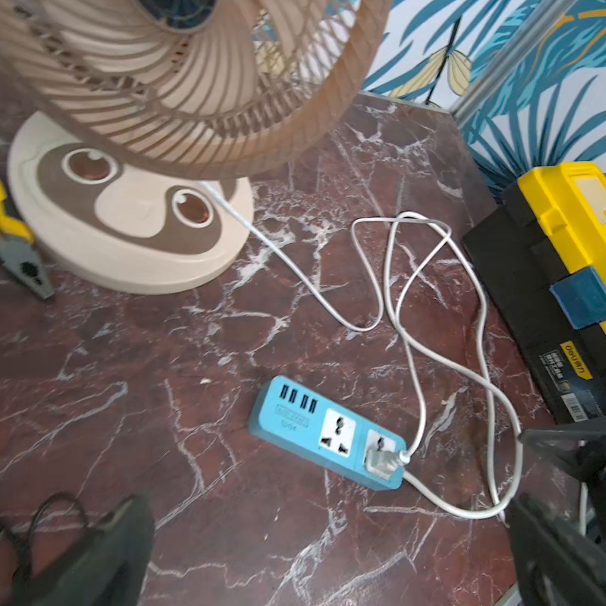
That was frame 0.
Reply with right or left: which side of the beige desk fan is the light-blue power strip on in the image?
Right.

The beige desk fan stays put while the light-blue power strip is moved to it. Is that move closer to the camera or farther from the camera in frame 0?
Closer.

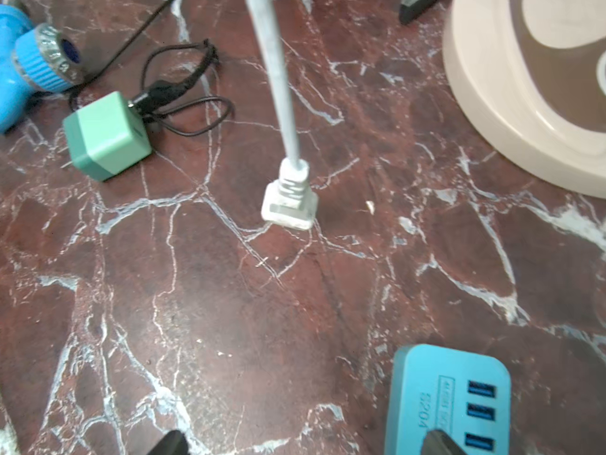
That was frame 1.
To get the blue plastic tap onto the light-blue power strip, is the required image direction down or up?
Down.

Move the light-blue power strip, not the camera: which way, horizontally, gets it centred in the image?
Left.

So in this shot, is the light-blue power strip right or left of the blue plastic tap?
Right.

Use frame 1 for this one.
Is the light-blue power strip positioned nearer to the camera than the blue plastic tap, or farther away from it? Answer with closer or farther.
Closer.

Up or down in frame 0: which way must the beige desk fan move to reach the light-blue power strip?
Down.

